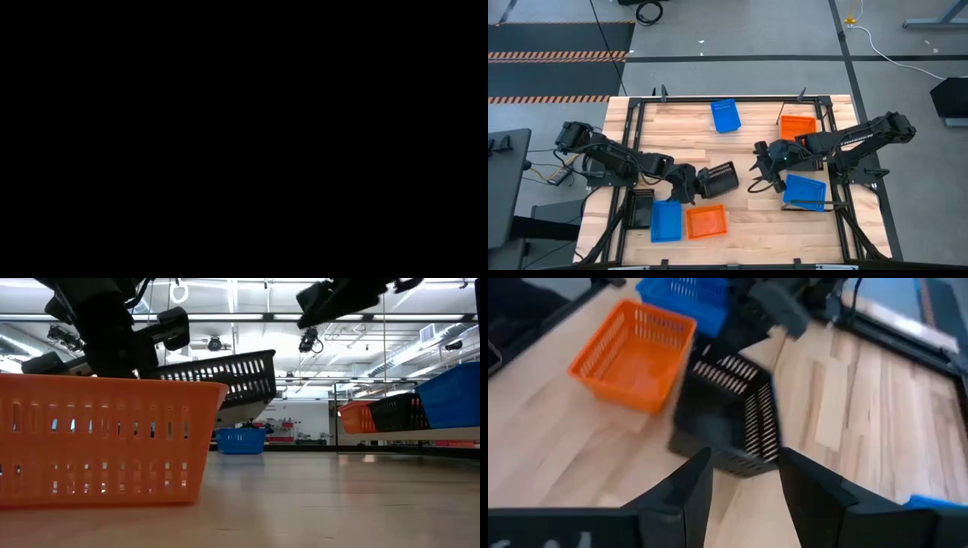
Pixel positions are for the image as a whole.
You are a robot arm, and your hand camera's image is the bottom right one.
Input: Sideways move to line up with the black basket near (x=728, y=421), please. In inches, please. Just the number. Use signs: + is right.
Output: -0.4
Input: Estimate how far from the lens the black basket near (x=728, y=421) is. In inches, please. Just the number.
Output: 13.6
